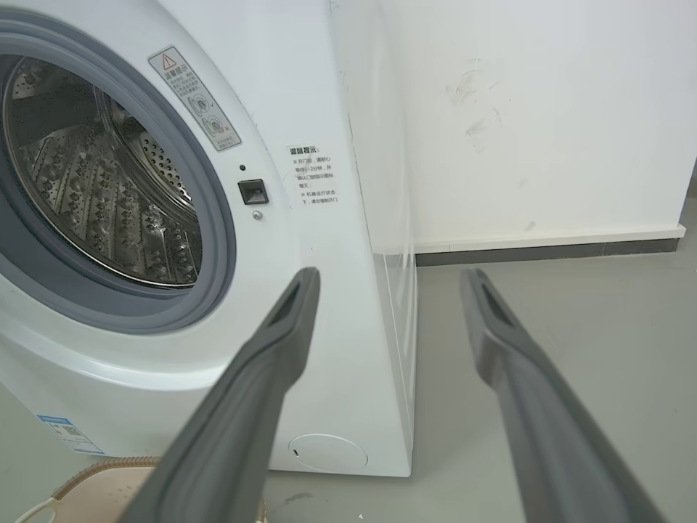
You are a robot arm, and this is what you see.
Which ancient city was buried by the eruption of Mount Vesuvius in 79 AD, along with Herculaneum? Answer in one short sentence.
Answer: Pompeii was buried by the eruption.
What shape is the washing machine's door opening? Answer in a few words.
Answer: Round, like a circle
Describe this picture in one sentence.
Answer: A gripper's two grey fingers are in front of an open white front-loading washing machine, which stands on a grey floor beside a white wall.
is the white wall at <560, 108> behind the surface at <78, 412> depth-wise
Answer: yes
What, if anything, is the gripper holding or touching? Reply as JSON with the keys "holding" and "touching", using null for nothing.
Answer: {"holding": null, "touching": null}
